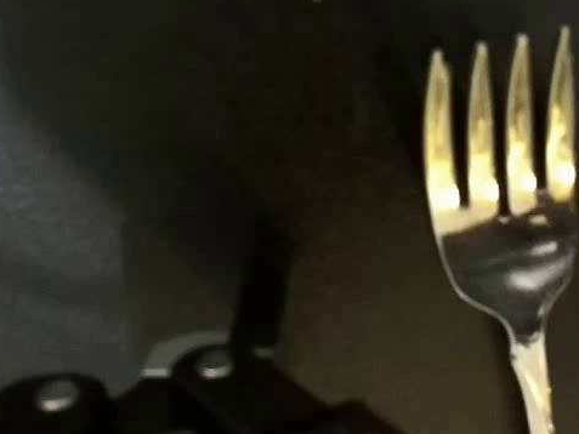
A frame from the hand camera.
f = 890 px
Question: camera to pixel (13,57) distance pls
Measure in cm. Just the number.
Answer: 14.9

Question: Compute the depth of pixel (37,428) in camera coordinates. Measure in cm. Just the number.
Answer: 10.5

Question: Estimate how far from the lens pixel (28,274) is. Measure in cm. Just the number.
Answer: 16.2

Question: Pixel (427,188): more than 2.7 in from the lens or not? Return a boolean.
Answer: true

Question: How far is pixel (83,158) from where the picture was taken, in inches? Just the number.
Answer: 6.1

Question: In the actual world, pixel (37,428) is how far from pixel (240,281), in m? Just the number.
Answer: 0.062

